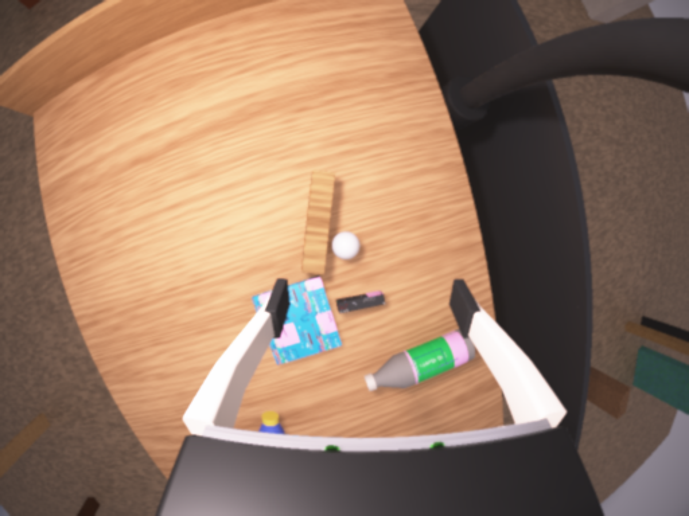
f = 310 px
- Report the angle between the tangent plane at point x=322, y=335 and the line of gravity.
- 90°
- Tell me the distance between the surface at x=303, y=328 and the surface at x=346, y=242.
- 0.16 metres
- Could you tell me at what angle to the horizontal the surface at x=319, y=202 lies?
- 0°
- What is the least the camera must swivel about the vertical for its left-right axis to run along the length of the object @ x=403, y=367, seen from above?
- 17°
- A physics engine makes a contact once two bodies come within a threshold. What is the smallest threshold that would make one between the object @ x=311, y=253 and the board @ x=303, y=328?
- 0.01 metres
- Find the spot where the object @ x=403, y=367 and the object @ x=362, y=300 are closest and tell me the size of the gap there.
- 0.09 metres
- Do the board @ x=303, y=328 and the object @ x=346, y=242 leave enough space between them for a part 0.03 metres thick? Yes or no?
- Yes
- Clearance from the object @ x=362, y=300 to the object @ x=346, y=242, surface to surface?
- 0.07 metres
